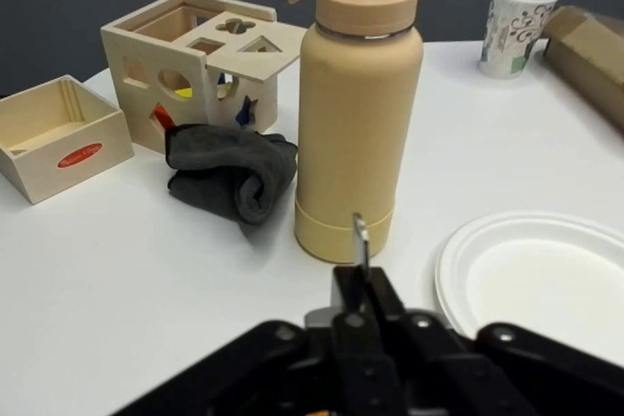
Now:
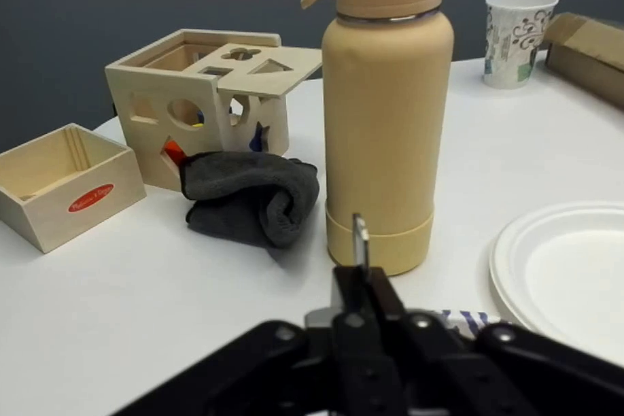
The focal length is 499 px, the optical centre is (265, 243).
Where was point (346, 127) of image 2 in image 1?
[315, 128]
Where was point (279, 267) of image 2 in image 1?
[247, 242]
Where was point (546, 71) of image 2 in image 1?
[542, 63]
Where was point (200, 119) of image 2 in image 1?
[189, 89]
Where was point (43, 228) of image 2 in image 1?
[32, 182]
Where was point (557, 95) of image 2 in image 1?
[545, 92]
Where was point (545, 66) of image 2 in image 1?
[542, 58]
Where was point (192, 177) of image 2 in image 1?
[176, 147]
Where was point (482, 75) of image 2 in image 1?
[479, 61]
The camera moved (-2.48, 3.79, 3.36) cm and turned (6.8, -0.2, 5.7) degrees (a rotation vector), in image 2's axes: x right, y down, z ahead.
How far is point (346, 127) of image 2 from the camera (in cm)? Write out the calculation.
Same point in image 1: (315, 128)
Lens distortion: small
Without the rotation = (315, 128) rotated by (-6.8, 0.2, -5.7) degrees = (307, 185)
Shift in y = 185 - 127 = 58 px
Pixels from centre = 185 - 243 = -58 px
Depth = (focal length * move down - pixels from centre * move ahead) / shift = (499 * 3.79 - (-58) * 3.36) / 58 = (1891.21 - (-194.88)) / 58 = 2086.09 / 58 = 36.0 cm
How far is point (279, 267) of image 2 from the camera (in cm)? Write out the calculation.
Same point in image 1: (247, 242)
Lens distortion: small
Without the rotation = (247, 242) rotated by (-6.8, 0.2, -5.7) degrees = (252, 303)
Shift in y = 303 - 267 = 36 px
Pixels from centre = 303 - 243 = 60 px
Depth = (focal length * move down - pixels from centre * move ahead) / shift = (499 * 3.79 - 60 * 3.36) / 36 = (1891.21 - 201.6) / 36 = 1689.61 / 36 = 46.9 cm
